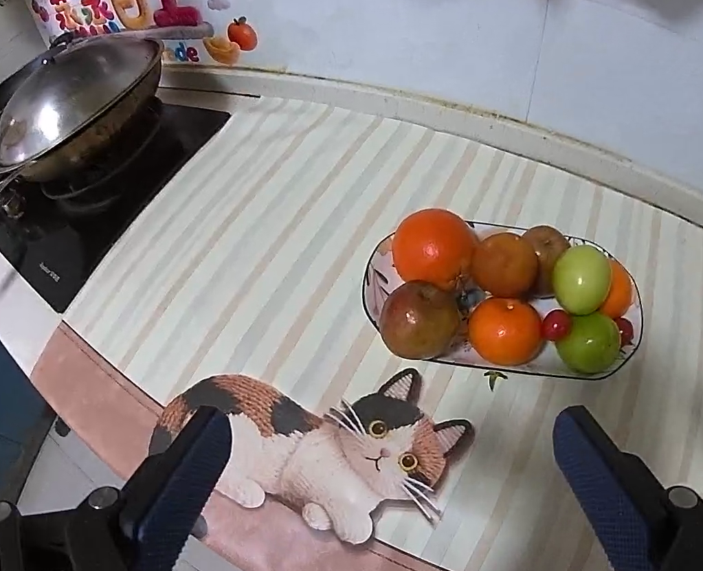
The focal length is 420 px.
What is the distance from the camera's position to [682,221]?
414 mm

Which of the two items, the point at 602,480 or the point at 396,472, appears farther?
the point at 396,472

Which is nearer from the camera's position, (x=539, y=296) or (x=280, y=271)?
(x=539, y=296)

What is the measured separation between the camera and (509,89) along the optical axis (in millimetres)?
444

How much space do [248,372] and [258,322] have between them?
0.177 ft

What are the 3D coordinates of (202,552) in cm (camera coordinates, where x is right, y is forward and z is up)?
(-43.2, 94.8, -73.4)

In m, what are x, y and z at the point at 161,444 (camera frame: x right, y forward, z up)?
(-0.187, 0.360, -0.152)

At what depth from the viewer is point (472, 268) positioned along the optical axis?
0.33 meters

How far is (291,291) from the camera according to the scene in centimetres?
43.3

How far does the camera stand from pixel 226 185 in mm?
534

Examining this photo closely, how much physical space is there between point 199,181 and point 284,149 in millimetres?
125

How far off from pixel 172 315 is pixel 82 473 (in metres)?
1.14

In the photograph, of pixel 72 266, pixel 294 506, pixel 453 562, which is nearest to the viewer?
pixel 453 562

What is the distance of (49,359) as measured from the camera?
16.77 inches

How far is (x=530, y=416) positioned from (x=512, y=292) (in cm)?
11.3

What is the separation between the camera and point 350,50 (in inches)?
20.04

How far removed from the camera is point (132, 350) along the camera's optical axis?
1.376 ft

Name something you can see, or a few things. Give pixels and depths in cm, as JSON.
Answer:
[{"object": "large bright orange", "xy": [433, 249], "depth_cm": 34.6}, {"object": "smaller orange tangerine", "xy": [505, 330], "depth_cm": 31.8}, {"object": "reddish-brown apple-like fruit", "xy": [419, 319], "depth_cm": 31.4}]
